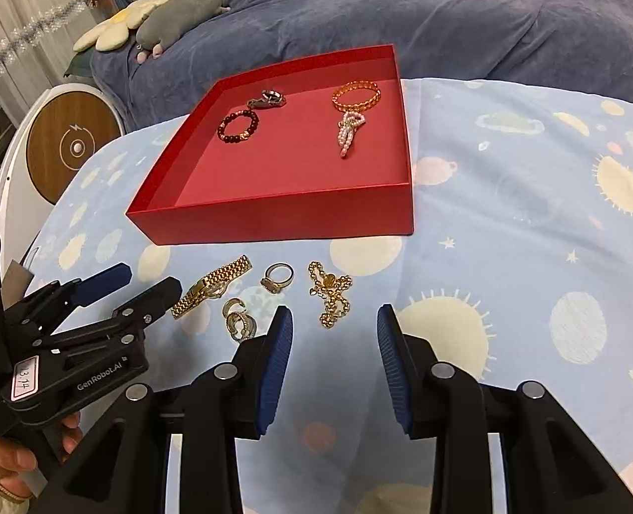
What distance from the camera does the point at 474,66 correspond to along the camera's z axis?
56.7cm

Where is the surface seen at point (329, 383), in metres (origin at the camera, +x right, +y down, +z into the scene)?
(0.007, 0.074, 0.169)

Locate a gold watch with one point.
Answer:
(211, 285)

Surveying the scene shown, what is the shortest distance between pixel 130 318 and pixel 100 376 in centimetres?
4.2

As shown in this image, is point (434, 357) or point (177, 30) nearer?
point (434, 357)

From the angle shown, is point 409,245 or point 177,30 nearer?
point 409,245

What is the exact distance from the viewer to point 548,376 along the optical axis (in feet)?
0.422

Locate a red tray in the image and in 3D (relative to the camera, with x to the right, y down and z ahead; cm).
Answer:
(283, 221), at (-2.3, -2.5, 21.1)

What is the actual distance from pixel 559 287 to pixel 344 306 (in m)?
0.143

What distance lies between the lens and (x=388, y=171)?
0.792ft

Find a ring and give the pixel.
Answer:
(278, 276)

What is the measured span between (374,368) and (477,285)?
0.080m

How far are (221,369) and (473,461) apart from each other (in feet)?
0.219

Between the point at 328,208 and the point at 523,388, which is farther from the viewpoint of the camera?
the point at 328,208

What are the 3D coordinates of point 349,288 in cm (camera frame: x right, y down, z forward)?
(2.1, 2.1, 19.9)

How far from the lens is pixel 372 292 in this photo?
193mm

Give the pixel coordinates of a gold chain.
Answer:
[330,292]

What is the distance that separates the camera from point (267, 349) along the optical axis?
0.302 ft

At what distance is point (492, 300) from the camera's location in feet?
0.539

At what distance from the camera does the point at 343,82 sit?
13.20 inches

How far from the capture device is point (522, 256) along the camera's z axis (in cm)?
17.1
